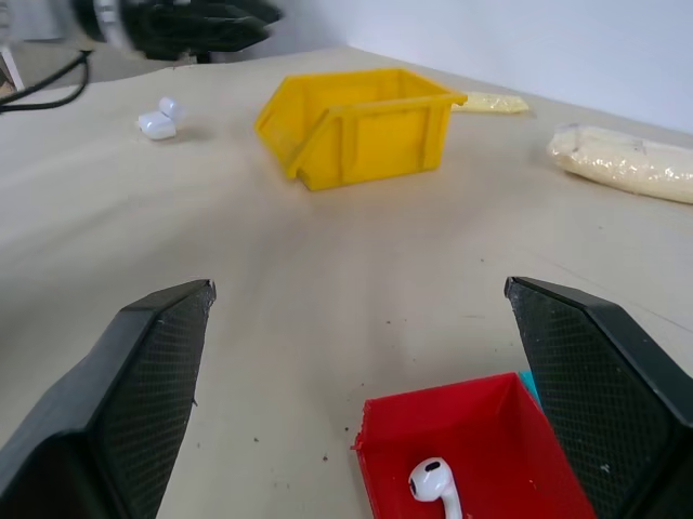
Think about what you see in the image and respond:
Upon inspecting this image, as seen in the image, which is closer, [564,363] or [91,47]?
[564,363]

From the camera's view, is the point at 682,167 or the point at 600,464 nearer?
the point at 600,464

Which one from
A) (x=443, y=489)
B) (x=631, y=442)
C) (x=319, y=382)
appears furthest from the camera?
(x=319, y=382)

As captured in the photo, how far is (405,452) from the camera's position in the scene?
0.651 ft

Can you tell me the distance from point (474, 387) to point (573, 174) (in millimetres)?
348

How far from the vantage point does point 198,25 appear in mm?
285

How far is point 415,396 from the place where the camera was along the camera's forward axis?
19.4cm

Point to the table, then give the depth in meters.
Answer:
[159,119], 0.502 meters

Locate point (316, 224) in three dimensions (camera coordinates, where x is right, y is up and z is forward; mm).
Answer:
(-21, 29, 365)

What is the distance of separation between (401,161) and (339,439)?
29.4 centimetres

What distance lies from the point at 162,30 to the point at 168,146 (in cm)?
23.2

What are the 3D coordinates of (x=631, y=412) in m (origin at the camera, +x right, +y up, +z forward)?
(0.042, -0.022, 0.061)

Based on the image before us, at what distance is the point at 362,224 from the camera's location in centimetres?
36.6

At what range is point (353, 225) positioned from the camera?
1.195 ft

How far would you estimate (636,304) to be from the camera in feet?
0.94

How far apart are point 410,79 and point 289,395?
0.38 m

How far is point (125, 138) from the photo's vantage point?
515 mm

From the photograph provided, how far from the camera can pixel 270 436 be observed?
20.8 centimetres
